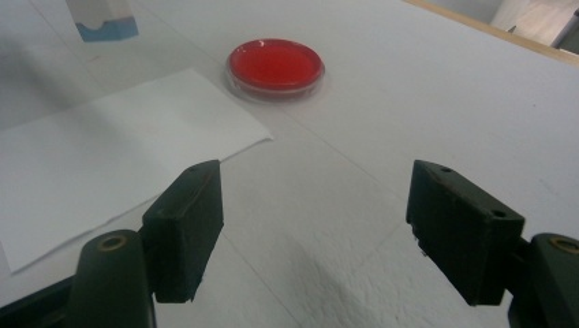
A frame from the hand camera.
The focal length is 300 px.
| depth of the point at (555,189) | 18.8 cm |
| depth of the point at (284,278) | 13.7 cm |
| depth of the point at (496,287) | 6.9 cm |
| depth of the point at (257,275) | 13.7 cm |
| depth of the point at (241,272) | 13.7 cm |
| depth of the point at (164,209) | 6.7 cm |
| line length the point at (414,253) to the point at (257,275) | 8.0 cm |
